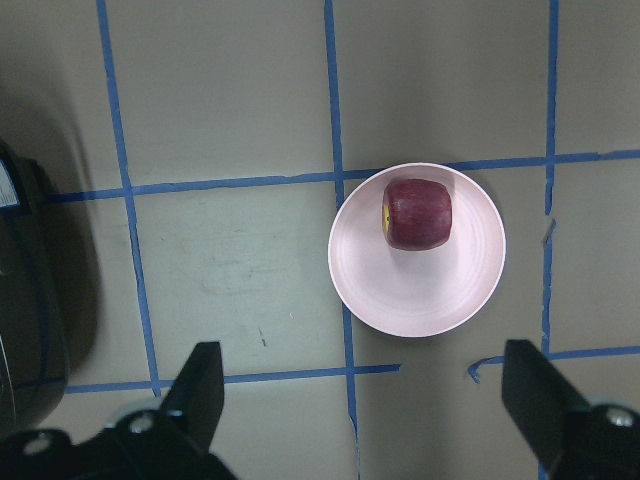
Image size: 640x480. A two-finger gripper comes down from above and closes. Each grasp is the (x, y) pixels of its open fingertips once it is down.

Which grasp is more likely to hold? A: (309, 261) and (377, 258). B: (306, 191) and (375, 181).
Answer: A

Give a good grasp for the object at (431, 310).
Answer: [[311, 257], [375, 255]]

